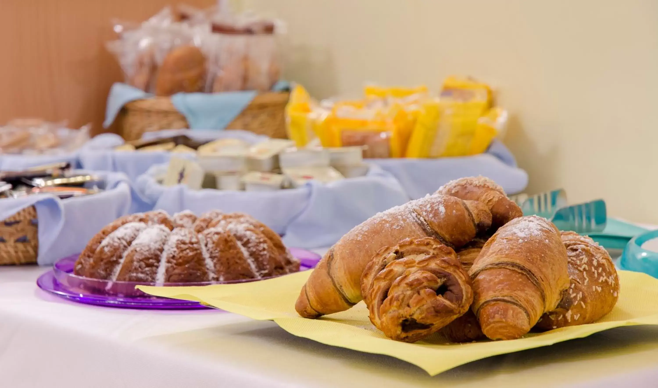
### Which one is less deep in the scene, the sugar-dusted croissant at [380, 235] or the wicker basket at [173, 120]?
The sugar-dusted croissant.

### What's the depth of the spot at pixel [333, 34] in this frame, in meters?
2.238 m.

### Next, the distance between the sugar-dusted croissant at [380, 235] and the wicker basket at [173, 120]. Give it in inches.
50.0 in.

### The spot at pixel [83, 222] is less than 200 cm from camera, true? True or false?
True.

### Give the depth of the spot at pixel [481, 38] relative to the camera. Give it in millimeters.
1832 mm.

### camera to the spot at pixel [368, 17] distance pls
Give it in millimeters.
2121 mm.

